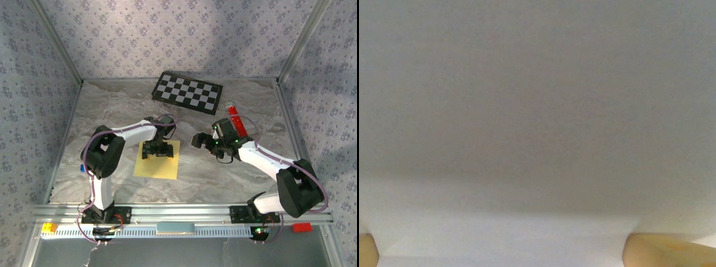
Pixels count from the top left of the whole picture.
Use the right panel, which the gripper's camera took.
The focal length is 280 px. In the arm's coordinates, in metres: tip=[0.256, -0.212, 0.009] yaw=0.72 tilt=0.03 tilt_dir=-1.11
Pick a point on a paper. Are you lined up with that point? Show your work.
Paper: at (494, 116)
Going straight down, the gripper lands at: (500, 248)
Error right in the picture ≈ -0.002 m
Error up in the picture ≈ 0.048 m
Picture right, in the arm's axes = (cos(yaw), sin(yaw)) = (cos(0.72), sin(0.72)) = (0.752, 0.659)
Picture up, in the arm's axes = (-sin(yaw), cos(yaw)) = (-0.659, 0.752)
Move = error right × picture right + error up × picture up = -0.002 × (0.752, 0.659) + 0.048 × (-0.659, 0.752) = (-0.033, 0.035) m
Goal = tip + move = (0.256, -0.212) + (-0.033, 0.035) = (0.223, -0.177) m
Distance to move = √((-0.033)² + 0.035²) = 0.048 m
Lined up (within 0.02 m)? 0.048 ≥ 0.02, so no
